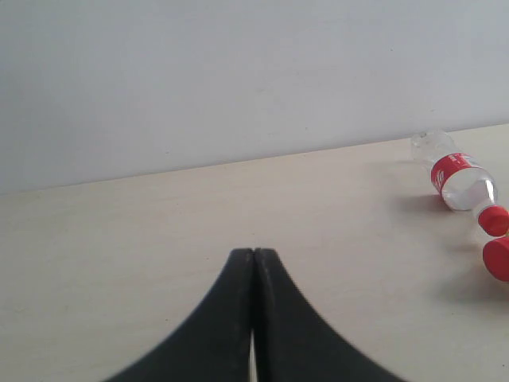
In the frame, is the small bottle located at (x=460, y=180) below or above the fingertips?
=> above
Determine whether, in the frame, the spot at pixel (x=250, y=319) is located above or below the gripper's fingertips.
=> below
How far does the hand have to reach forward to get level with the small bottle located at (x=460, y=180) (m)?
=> 0.349
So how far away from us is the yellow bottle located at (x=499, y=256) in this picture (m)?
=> 0.376
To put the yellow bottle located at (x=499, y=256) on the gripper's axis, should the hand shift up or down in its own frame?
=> down
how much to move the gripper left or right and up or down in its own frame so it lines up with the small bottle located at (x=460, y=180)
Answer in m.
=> right by 0.252; down by 0.106
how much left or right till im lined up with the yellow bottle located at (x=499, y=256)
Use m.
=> right by 0.232
